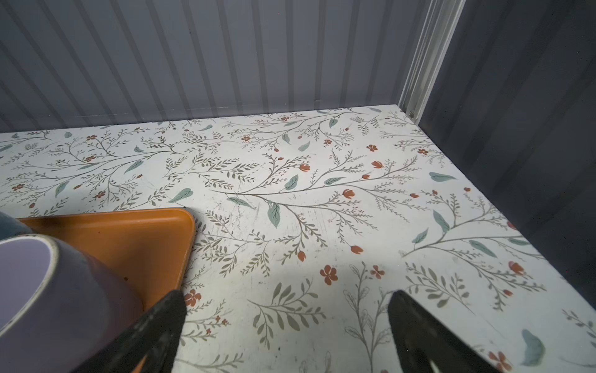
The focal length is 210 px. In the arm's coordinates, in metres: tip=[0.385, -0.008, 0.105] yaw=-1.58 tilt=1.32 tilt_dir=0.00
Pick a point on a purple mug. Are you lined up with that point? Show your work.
Purple mug: at (67, 305)
Spot straight below the gripper: (288, 356)
Gap right in the image: about -0.119 m
Gap up in the image: about 0.007 m
Image right, in the arm's axes = (cos(yaw), sin(yaw)) = (cos(-1.58), sin(-1.58)) = (-0.009, -1.000)
Image up, in the arm's axes = (-sin(yaw), cos(yaw)) = (1.000, -0.009)
Move = gap right * image right + gap up * image up = -0.119 * (-0.009, -1.000) + 0.007 * (1.000, -0.009) = (0.008, 0.119) m
Goal = tip + move = (0.385, -0.008) + (0.008, 0.119) = (0.393, 0.111) m
Distance to move = sqrt(0.008^2 + 0.119^2) = 0.119 m
Lined up (within 0.02 m)? 0.119 >= 0.02, so no
